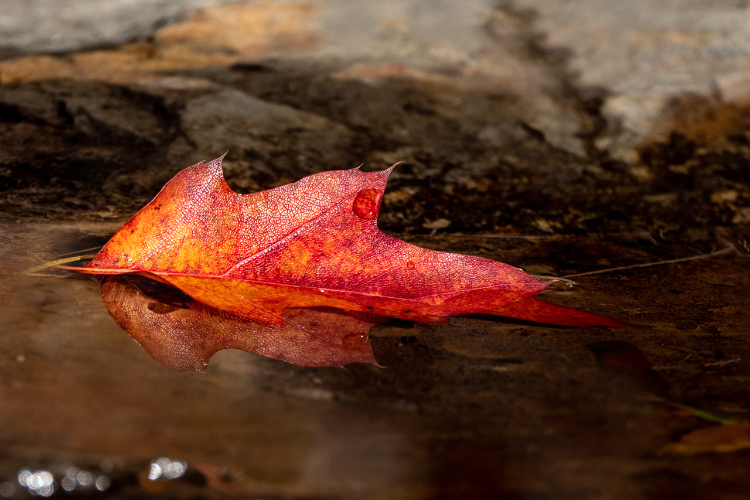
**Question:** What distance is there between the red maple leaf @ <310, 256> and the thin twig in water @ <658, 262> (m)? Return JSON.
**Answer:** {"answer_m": 0.074}

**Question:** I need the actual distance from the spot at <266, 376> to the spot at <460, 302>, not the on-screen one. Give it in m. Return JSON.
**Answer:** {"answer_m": 0.039}

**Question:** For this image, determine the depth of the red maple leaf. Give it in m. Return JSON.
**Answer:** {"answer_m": 0.171}

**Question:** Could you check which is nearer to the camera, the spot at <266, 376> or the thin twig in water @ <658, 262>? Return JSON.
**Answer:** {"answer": "spot at <266, 376>"}

